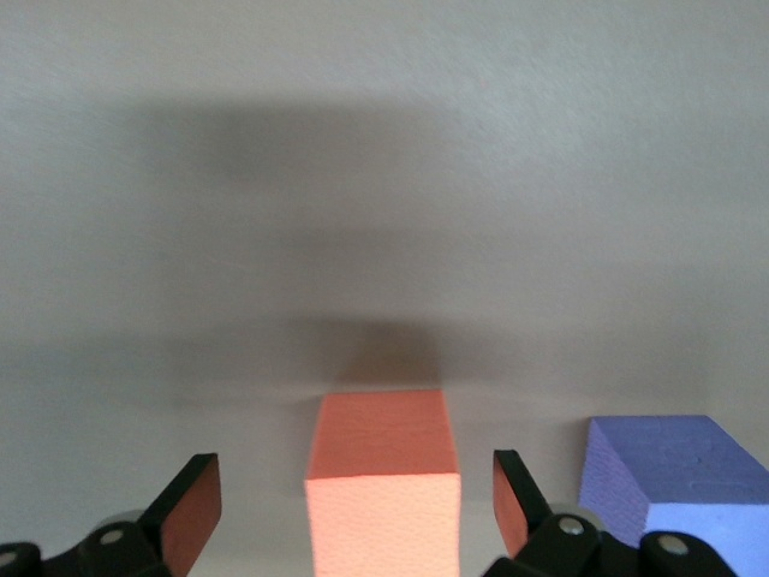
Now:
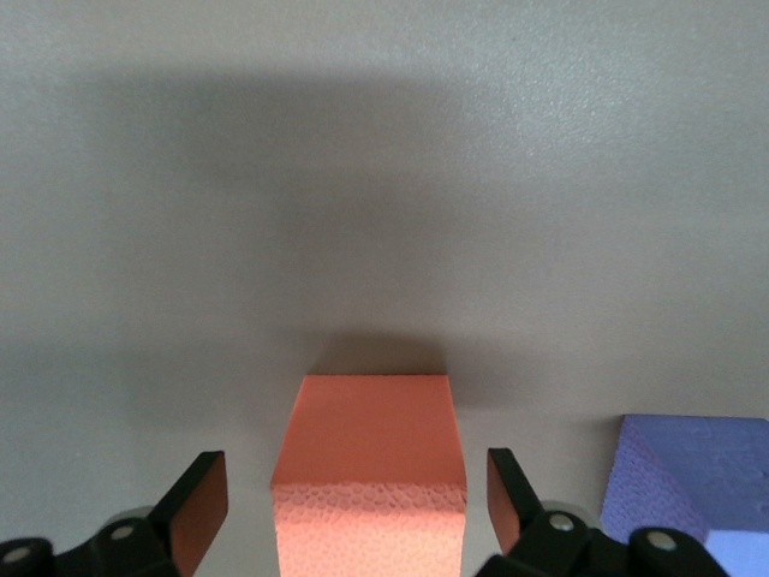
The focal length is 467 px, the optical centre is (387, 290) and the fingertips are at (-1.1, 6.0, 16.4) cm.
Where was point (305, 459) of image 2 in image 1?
[331, 458]
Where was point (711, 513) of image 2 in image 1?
[653, 491]
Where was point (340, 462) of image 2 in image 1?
[359, 460]
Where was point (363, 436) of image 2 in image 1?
[376, 440]
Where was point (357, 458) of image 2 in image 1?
[372, 457]
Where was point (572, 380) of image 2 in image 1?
[546, 388]
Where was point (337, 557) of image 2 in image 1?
[359, 538]
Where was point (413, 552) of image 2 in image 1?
[420, 531]
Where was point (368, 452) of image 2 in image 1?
[380, 452]
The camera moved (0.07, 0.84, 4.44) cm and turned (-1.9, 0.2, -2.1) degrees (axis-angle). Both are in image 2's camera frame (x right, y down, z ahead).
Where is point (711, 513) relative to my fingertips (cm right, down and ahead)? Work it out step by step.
Match in image 1: (653, 491)
Lens distortion: small
With the camera's turn undone = (653, 491) rotated by (1.9, -0.2, 2.1) degrees = (640, 482)
Shift in x = 640 − 711 = -71 px
Pixels from centre = 640 − 387 = 253 px
Depth = (focal length × move right − pixels from centre × move ahead) ÷ shift = (467 × 0.07 − 253 × 4.44) ÷ (-71) = (32.69 − 1123.32) ÷ (-71) = -1090.63 ÷ (-71) = 15.4 cm
Right of the camera ≈ 10.8 cm
Down from the camera ≈ 7.5 cm
From the fingertips = (right, down, depth) − fingertips = (10.8, 7.5, 15.4) − (-1.1, 6.0, 16.4) = (11.9, 1.5, -1.0) cm
Between the fingers? no
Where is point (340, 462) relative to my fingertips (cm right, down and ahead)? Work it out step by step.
Match in image 1: (359, 460)
Lens distortion: small
With the camera's turn undone = (359, 460) rotated by (1.9, -0.2, 2.1) degrees = (352, 442)
Shift in y = 442 − 462 = -20 px
Pixels from centre = 442 − 290 = 152 px
Depth = (focal length × move down − pixels from centre × move ahead) ÷ shift = (467 × 0.84 − 152 × 4.44) ÷ (-20) = (392.28 − 674.88) ÷ (-20) = -282.6 ÷ (-20) = 14.1 cm
Right of the camera = (x − centre x) × depth ÷ focal length = (340 − 387) × 14.1 ÷ 467 = -1.4 cm
Down from the camera = (y − centre y) × depth ÷ focal length = (462 − 290) × 14.1 ÷ 467 = 5.2 cm
From the fingertips = (right, down, depth) − fingertips = (-1.4, 5.2, 14.1) − (-1.1, 6.0, 16.4) = (-0.3, -0.8, -2.3) cm
Between the fingers? yes
